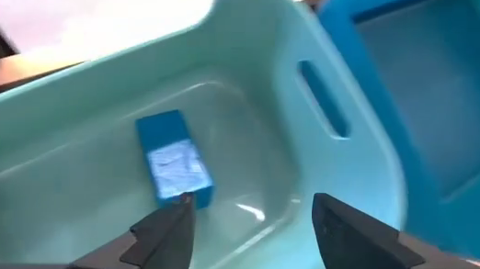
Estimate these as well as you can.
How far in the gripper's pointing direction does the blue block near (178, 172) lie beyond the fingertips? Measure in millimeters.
About 58 mm.

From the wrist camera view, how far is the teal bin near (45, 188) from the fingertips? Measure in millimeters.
approx 130 mm

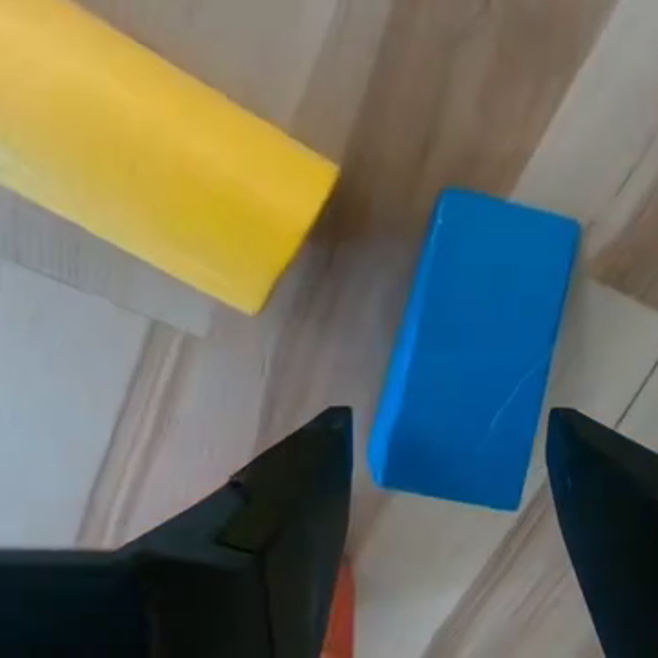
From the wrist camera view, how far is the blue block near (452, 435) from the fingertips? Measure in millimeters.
approx 3 mm

